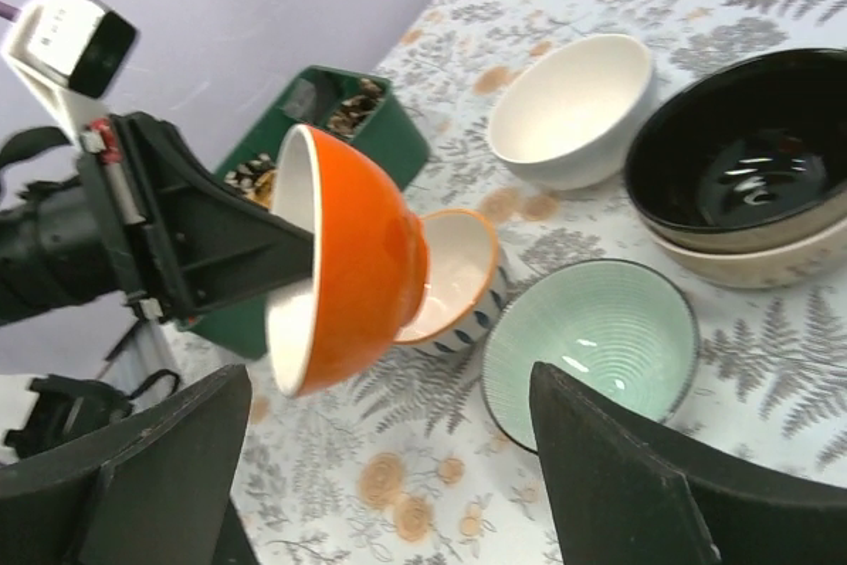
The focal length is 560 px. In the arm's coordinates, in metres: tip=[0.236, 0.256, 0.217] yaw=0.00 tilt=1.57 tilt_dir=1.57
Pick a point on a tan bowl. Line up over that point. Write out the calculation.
Tan bowl: pixel (788, 264)
Where the gripper would land: (627, 559)
Offset right in the picture ≈ 0.115 m
Offset up in the picture ≈ 0.095 m
Picture right, in the arm's axes = (cos(yaw), sin(yaw)) = (cos(0.00), sin(0.00)) = (1.000, 0.000)
Picture up, in the arm's axes = (-sin(yaw), cos(yaw)) = (0.000, 1.000)
Move = offset right × picture right + offset up × picture up = 0.115 × (1.000, 0.000) + 0.095 × (0.000, 1.000) = (0.115, 0.095) m
New position = tip + move = (0.236, 0.256) + (0.115, 0.095) = (0.351, 0.351) m
Length of the move = √(0.115² + 0.095²) = 0.149 m
Lined up before moving (within 0.02 m)? 0.149 ≥ 0.02, so no
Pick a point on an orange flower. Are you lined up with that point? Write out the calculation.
Orange flower: pixel (382, 476)
Where the gripper would land: (627, 559)
Offset right in the picture ≈ -0.151 m
Offset up in the picture ≈ 0.080 m
Picture right, in the arm's axes = (cos(yaw), sin(yaw)) = (cos(0.00), sin(0.00)) = (1.000, 0.000)
Picture up, in the arm's axes = (-sin(yaw), cos(yaw)) = (0.000, 1.000)
Move = offset right × picture right + offset up × picture up = -0.151 × (1.000, 0.000) + 0.080 × (0.000, 1.000) = (-0.151, 0.080) m
New position = tip + move = (0.236, 0.256) + (-0.151, 0.080) = (0.085, 0.336) m
Length of the move = √((-0.151)² + 0.080²) = 0.171 m
Lined up (within 0.02 m)? 0.171 ≥ 0.02, so no
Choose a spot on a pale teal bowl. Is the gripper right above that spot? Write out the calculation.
Pale teal bowl: pixel (606, 320)
Where the gripper would land: (627, 559)
Offset right in the picture ≈ 0.030 m (as if seen from straight overhead; perspective puts the point's pixel left of the landing spot)
Offset up in the picture ≈ 0.114 m
Picture right, in the arm's axes = (cos(yaw), sin(yaw)) = (cos(0.00), sin(0.00)) = (1.000, 0.000)
Picture up, in the arm's axes = (-sin(yaw), cos(yaw)) = (0.000, 1.000)
Move = offset right × picture right + offset up × picture up = 0.030 × (1.000, 0.000) + 0.114 × (0.000, 1.000) = (0.030, 0.114) m
New position = tip + move = (0.236, 0.256) + (0.030, 0.114) = (0.266, 0.370) m
Length of the move = √(0.030² + 0.114²) = 0.118 m
Lined up (within 0.02 m)? 0.118 ≥ 0.02, so no
